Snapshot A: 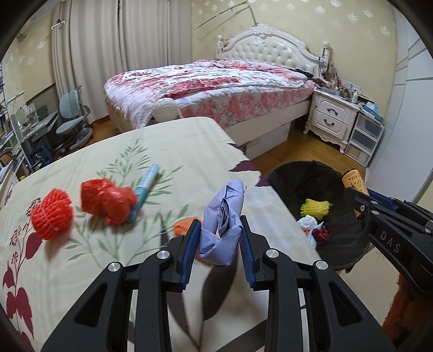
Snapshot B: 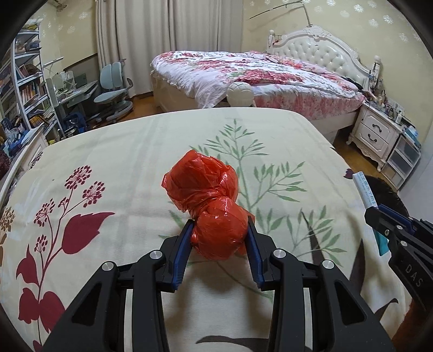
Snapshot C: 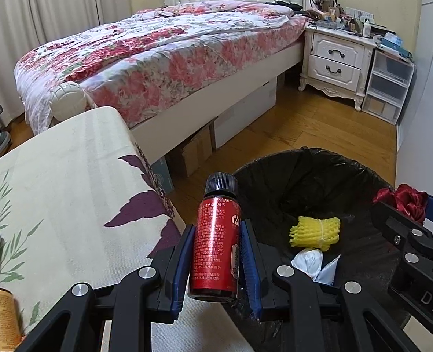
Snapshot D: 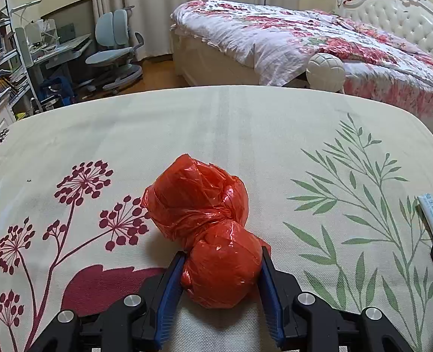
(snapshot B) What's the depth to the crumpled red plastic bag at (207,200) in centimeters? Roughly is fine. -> 10 cm
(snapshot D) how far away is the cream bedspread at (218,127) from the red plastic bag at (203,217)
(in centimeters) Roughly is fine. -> 13 cm
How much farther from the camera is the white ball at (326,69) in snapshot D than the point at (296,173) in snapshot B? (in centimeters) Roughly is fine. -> 22 cm
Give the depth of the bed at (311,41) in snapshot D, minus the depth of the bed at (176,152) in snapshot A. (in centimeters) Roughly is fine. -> 23 cm
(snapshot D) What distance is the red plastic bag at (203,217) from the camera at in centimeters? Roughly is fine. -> 10 cm
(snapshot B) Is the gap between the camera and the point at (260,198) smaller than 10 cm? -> no
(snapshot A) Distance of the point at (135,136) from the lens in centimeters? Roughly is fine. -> 33 cm
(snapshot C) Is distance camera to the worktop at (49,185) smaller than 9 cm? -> no
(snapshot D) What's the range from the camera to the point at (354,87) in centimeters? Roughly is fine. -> 51 cm
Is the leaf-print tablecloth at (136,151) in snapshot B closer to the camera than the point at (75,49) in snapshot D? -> yes
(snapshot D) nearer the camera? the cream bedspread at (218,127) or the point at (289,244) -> the point at (289,244)
